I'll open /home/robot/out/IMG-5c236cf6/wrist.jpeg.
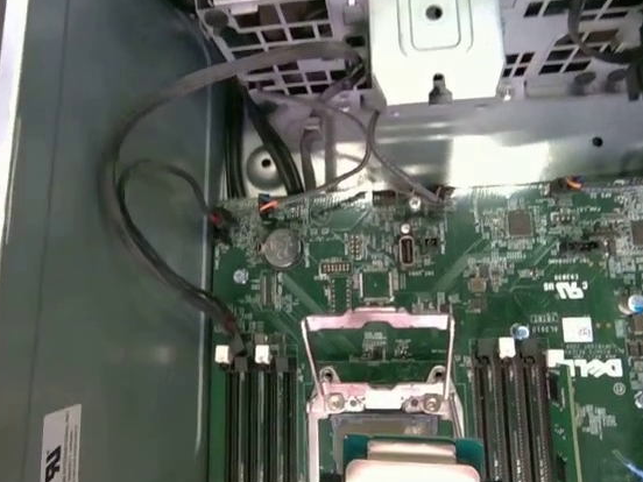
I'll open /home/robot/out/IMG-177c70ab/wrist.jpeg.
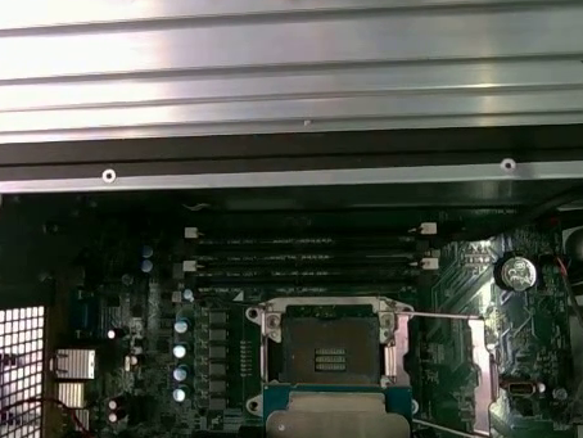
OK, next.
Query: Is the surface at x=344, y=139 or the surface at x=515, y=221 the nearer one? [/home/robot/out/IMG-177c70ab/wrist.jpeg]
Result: The surface at x=344, y=139
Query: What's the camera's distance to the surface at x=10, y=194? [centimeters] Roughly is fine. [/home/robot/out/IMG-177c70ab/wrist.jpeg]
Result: About 18 cm
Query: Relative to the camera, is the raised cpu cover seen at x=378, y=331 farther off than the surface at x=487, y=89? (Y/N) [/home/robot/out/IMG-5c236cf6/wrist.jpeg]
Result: Y
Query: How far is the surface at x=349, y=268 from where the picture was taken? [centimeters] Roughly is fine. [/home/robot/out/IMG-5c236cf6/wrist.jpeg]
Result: About 24 cm
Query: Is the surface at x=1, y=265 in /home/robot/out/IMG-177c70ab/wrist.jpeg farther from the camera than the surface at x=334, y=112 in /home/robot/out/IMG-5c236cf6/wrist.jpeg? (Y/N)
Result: N
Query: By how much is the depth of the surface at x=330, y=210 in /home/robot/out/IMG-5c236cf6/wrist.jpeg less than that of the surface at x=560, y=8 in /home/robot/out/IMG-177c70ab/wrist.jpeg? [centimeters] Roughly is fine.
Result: 10 cm
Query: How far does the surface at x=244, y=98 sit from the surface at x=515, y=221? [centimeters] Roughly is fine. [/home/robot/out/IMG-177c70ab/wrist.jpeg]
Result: About 19 cm
